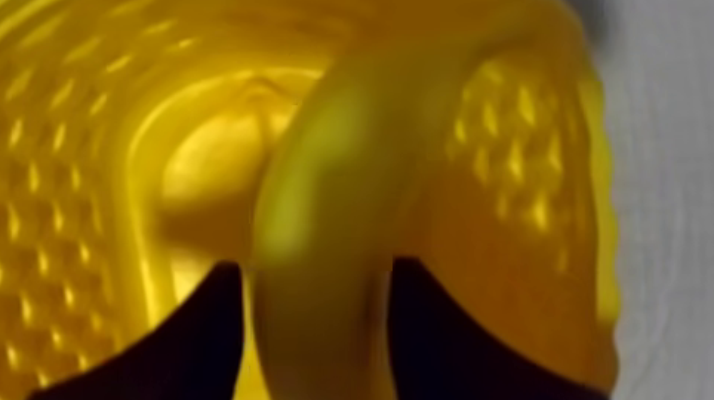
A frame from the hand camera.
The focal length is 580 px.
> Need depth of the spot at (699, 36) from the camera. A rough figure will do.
About 0.22 metres.
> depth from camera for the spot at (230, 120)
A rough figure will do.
About 0.21 metres.
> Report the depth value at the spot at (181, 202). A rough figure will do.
About 0.21 metres.
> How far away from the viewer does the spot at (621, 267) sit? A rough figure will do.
About 0.23 metres.
